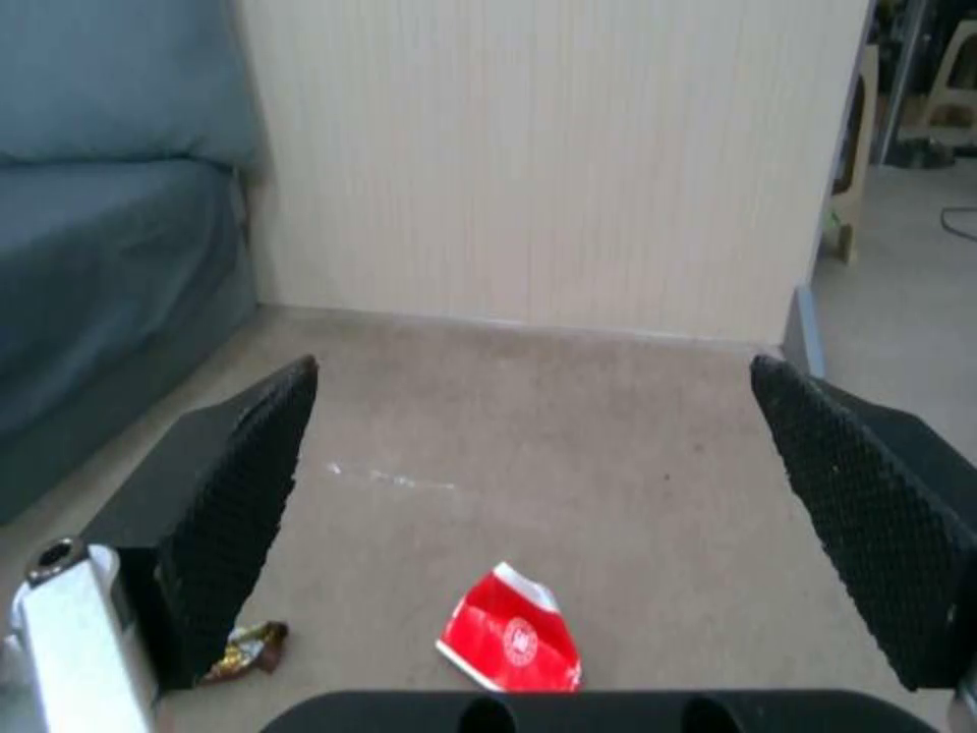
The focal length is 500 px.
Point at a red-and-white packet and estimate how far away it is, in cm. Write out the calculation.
Position in the image: (507, 637)
Edges: (459, 603), (580, 676)
Span in pixels = √((580 - 459)² + (676 - 603)²) = 141 px
Physical span ≈ 14.6 cm
Distance = focal length × physical span / span in pixels = 500 × 14.6 / 141 = 51.8 cm
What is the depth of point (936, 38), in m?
2.941
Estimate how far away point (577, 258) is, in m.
1.039
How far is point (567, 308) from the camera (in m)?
1.093
